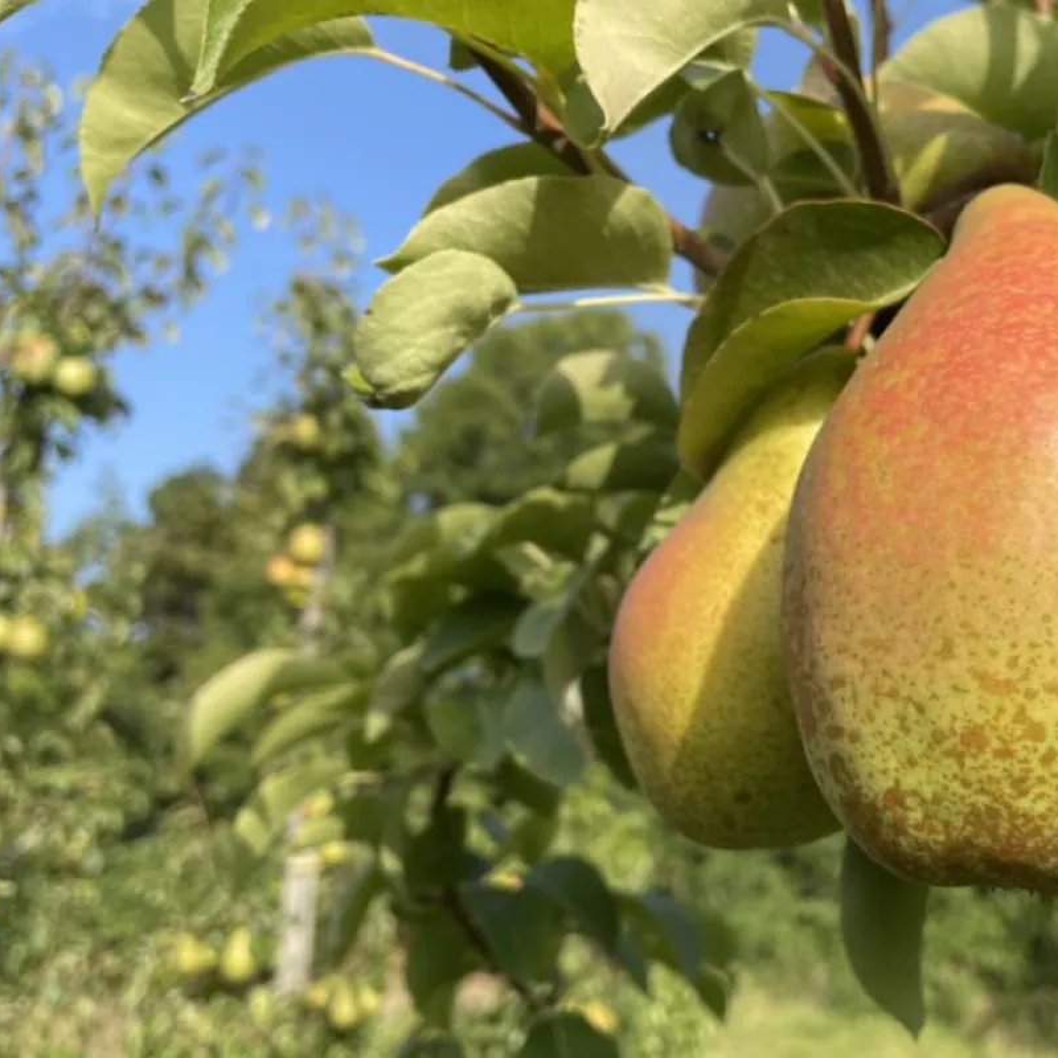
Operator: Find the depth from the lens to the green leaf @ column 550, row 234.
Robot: 37.3 centimeters.
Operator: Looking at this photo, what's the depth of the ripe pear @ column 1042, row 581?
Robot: 28.5 centimeters.
